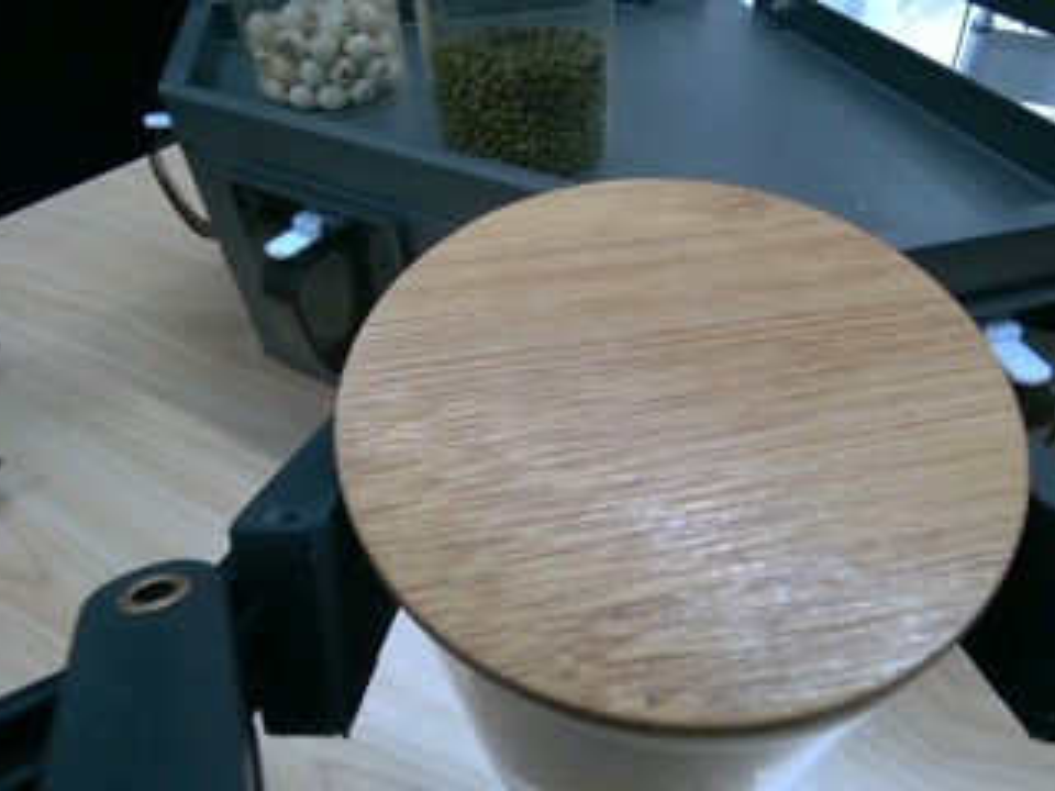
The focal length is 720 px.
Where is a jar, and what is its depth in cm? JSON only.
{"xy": [324, 44], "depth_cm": 26.6}
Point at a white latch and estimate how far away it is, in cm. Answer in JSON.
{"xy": [1026, 370], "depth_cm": 18.9}
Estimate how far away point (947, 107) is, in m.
0.272
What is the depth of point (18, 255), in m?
0.425
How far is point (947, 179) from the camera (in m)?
0.241
